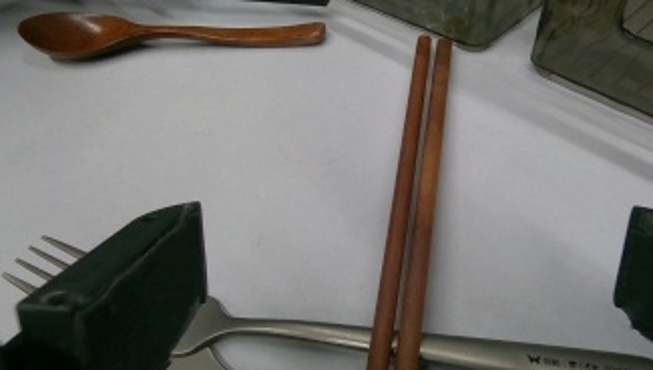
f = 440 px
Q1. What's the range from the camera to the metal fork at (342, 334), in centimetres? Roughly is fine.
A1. 13 cm

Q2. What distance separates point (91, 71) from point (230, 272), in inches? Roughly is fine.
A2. 7 in

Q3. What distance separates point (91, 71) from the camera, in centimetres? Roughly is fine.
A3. 27 cm

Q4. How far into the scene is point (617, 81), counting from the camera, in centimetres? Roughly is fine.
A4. 17 cm

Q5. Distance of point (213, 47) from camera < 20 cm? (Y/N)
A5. N

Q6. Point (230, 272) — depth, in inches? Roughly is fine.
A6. 6 in

